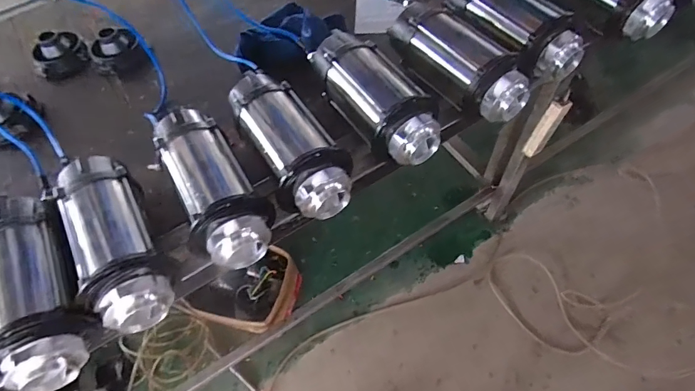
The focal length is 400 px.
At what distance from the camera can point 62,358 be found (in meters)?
0.56

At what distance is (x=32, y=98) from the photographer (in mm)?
941

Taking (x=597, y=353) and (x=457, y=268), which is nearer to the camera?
(x=597, y=353)

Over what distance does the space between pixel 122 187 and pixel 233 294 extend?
72.6cm

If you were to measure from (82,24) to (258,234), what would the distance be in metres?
0.96

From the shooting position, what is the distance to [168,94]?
3.054 ft

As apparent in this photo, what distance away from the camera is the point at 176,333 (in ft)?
4.64

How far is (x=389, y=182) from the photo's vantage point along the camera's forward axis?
158.5 centimetres

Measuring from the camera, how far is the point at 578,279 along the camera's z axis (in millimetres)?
1489

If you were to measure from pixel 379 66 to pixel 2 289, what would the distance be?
70.2cm

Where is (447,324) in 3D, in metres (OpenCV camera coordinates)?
(0.346, 0.442, 1.383)

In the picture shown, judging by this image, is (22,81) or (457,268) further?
(457,268)

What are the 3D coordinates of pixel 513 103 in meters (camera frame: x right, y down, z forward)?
(0.309, -0.172, 0.747)

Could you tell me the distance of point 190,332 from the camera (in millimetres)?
1420

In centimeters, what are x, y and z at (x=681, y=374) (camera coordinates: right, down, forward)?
(105.6, 56.5, 127.1)

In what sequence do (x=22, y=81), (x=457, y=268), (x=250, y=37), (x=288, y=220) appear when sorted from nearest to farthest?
(x=288, y=220), (x=250, y=37), (x=22, y=81), (x=457, y=268)

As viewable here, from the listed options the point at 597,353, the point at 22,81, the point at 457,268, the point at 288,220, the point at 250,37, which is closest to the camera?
the point at 288,220

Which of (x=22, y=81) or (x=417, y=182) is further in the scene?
(x=417, y=182)

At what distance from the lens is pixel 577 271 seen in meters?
1.49

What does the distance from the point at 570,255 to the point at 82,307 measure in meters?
1.53

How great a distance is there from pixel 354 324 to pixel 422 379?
0.28 meters

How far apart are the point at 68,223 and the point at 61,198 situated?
53mm

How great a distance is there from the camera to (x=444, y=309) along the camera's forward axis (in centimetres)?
141.2
